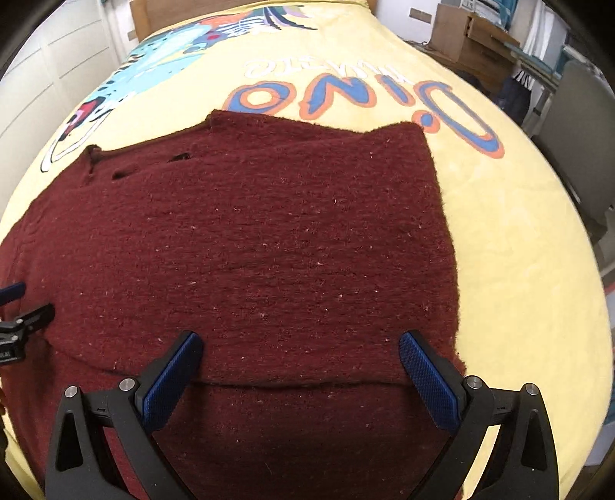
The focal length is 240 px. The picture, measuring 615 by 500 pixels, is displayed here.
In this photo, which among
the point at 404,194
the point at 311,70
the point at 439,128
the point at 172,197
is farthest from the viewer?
the point at 311,70

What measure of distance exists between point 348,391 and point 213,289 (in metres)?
0.082

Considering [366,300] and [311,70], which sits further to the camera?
[311,70]

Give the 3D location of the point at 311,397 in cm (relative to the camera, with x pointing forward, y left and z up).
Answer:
(9.6, -0.4, -6.1)

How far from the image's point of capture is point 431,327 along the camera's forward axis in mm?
96

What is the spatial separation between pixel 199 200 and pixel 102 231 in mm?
93

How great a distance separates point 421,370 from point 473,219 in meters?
0.126

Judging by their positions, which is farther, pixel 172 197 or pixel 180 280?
pixel 172 197

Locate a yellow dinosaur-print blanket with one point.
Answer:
(511, 215)

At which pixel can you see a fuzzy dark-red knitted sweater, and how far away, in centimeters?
(269, 238), 12.2 centimeters

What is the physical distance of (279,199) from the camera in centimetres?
13.2

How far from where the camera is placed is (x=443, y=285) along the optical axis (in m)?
0.099

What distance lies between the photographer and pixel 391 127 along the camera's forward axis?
5.54 inches

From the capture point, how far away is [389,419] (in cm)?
8.9

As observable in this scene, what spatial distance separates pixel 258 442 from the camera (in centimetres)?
8.6

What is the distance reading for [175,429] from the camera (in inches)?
3.42

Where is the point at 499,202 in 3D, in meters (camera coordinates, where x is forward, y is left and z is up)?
(0.149, -0.170, 0.052)

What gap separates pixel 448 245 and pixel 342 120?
0.487 feet

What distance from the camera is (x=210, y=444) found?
0.085 metres
